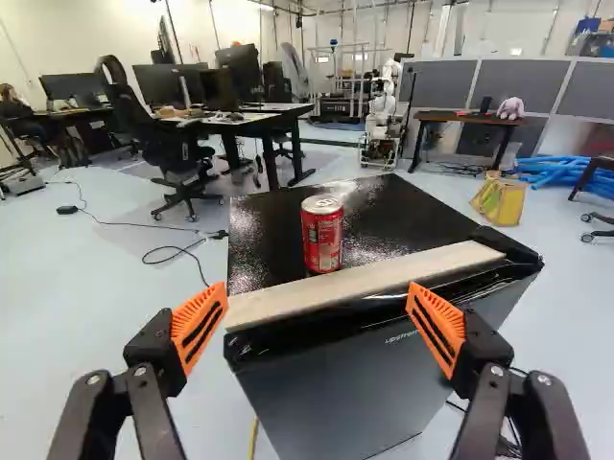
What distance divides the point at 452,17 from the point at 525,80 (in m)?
1.069

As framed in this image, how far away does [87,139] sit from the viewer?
3950 mm

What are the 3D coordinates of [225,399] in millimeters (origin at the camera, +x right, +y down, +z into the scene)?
(-354, 625, 892)

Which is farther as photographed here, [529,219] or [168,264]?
[529,219]

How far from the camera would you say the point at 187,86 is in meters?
2.176

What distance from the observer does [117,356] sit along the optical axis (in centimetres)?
104.0

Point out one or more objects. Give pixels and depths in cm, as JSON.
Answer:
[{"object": "pale strip", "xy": [369, 284], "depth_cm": 32.2}, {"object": "red drink can", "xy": [322, 234], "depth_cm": 30.0}]

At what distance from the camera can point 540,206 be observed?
2119 mm

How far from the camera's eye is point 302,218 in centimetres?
30.7

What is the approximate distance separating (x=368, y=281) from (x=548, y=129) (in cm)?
374.1

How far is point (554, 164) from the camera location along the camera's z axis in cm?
246.6

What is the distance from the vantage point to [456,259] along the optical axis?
14.08 inches

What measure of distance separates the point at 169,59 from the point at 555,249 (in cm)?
480.2

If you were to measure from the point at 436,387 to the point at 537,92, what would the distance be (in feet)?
11.683

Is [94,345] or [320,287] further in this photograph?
[94,345]

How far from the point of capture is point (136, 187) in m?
2.739

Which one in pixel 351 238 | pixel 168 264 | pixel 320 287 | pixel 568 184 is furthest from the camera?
pixel 568 184

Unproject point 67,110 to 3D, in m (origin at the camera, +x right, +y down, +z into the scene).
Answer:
(-3.657, -1.916, 3.216)
